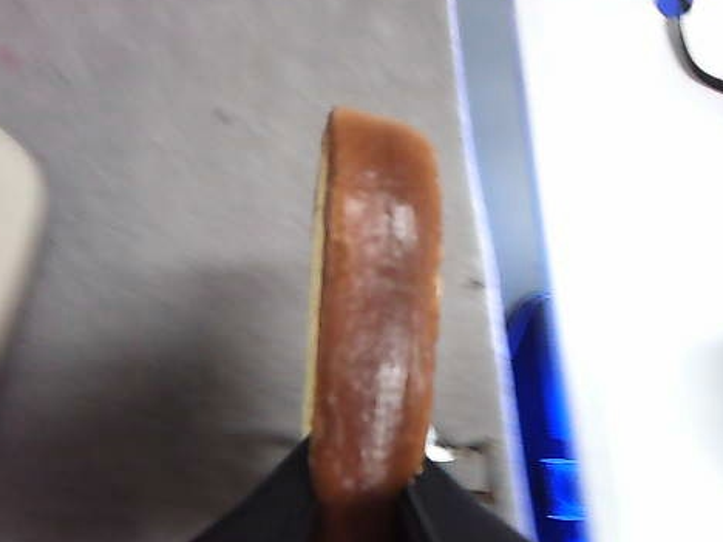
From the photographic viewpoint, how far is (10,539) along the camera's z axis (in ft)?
1.052

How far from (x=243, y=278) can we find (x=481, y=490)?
0.497ft

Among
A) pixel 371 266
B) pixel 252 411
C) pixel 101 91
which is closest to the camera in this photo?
pixel 371 266

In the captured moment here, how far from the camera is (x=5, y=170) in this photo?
0.327 m

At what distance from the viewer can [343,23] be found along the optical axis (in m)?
0.387

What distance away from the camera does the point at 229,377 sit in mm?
334

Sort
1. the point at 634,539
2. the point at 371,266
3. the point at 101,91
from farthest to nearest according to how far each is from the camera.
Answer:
1. the point at 101,91
2. the point at 634,539
3. the point at 371,266

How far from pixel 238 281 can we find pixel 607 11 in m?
0.234

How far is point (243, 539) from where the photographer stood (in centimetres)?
8.5

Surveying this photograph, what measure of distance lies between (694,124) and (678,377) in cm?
12.5

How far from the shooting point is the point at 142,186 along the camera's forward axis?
369mm

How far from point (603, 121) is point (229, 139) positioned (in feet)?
0.624

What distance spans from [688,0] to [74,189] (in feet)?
1.083

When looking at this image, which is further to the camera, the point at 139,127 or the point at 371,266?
the point at 139,127

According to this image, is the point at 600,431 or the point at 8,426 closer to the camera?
the point at 600,431

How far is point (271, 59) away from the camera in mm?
385

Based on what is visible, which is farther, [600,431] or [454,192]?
[454,192]

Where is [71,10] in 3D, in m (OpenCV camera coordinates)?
(-0.164, -0.148, 0.404)

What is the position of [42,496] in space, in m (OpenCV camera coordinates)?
(-0.149, 0.106, 0.325)

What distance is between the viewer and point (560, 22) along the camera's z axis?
369 mm

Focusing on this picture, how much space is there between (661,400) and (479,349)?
0.269ft

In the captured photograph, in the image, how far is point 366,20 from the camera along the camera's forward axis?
387 millimetres

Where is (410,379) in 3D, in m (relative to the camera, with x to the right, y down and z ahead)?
(0.007, 0.015, 0.097)
